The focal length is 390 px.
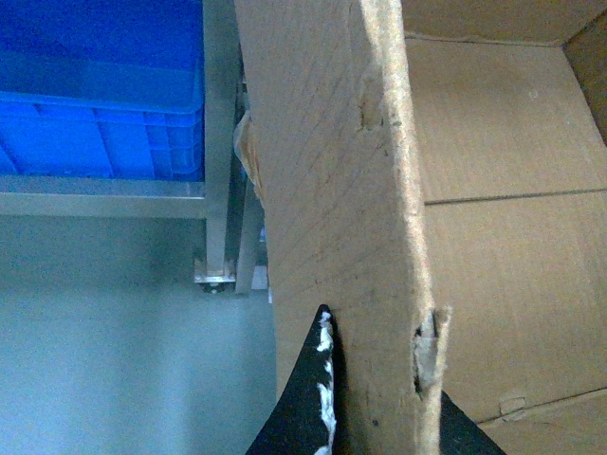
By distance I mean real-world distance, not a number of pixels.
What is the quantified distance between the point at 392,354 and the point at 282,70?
10.0 cm

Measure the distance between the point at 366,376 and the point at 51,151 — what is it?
0.659 metres

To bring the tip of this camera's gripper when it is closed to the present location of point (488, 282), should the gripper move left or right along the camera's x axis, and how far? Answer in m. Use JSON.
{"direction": "right", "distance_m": 0.123}

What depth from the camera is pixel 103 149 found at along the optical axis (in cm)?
58.0

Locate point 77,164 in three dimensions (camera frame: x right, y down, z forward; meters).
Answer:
(-0.376, -0.117, 0.603)

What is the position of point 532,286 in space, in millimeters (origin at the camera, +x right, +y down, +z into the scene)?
(169, 38, 293)

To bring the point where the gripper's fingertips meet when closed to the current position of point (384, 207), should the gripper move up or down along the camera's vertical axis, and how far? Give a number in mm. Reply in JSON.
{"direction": "up", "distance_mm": 28}

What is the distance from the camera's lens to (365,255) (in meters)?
0.074

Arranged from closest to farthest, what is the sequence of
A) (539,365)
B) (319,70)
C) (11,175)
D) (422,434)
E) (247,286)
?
(422,434) < (319,70) < (539,365) < (11,175) < (247,286)

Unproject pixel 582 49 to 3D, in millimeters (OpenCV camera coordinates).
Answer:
(254, -177, 356)

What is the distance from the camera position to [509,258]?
11.58 inches

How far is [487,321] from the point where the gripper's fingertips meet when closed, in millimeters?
216

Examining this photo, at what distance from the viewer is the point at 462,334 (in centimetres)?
26.9

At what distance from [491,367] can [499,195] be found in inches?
5.25

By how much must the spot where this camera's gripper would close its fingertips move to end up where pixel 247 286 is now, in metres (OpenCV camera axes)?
(-0.152, 0.086, 0.734)

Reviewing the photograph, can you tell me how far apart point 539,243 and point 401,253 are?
0.295 m

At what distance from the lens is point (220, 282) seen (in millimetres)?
810

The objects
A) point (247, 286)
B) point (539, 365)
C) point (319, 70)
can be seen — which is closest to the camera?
point (319, 70)

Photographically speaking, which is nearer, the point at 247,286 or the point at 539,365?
the point at 539,365

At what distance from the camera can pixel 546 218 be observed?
312mm

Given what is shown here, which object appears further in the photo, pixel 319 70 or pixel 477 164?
pixel 477 164

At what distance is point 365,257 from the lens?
74 millimetres

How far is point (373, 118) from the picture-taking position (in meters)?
0.067

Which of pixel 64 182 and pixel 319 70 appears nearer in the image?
pixel 319 70

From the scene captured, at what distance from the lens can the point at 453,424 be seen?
0.061 metres

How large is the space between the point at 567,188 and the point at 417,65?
0.544 ft

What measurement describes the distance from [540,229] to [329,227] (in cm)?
27.7
